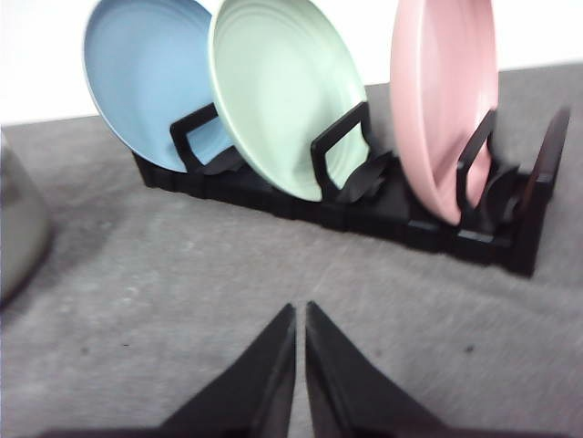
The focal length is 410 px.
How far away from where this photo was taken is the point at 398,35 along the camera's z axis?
23.6cm

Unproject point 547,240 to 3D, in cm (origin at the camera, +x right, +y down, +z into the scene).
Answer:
(18.6, 1.7, 31.0)

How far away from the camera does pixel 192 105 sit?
477mm

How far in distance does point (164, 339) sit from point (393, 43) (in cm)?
23.5

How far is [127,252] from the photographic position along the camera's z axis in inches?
14.63

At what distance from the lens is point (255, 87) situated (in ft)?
1.171

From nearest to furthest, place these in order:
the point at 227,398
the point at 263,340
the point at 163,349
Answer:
the point at 227,398, the point at 263,340, the point at 163,349

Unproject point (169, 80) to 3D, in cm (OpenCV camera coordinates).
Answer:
(-14.4, -15.3, 46.1)

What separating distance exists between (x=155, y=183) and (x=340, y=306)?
286mm

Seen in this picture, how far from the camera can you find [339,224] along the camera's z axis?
353mm

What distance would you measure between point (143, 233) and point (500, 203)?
1.041 ft

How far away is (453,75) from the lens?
34.3cm

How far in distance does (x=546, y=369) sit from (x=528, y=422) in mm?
36

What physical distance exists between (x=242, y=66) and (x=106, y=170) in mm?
284

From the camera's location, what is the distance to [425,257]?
0.313 metres

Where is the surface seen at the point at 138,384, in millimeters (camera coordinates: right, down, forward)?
(-97, 100, 248)

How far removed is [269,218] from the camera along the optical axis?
0.390 metres

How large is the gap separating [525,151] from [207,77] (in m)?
0.363

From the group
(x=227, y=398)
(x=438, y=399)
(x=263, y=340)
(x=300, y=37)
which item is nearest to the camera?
(x=227, y=398)

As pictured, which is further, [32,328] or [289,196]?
[289,196]

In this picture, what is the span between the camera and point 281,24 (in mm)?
383

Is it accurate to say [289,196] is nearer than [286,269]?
No

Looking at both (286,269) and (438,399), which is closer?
(438,399)
